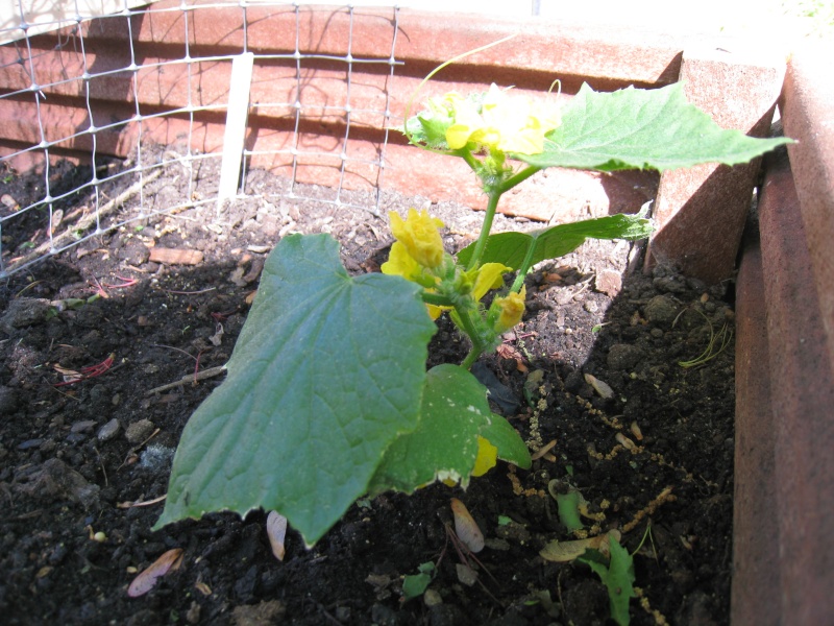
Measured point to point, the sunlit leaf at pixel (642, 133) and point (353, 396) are 20 centimeters apart.
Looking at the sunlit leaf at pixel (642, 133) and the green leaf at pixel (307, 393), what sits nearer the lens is the green leaf.
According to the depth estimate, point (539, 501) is 51 centimeters from the camera.
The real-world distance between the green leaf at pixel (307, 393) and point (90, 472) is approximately 18 centimeters.
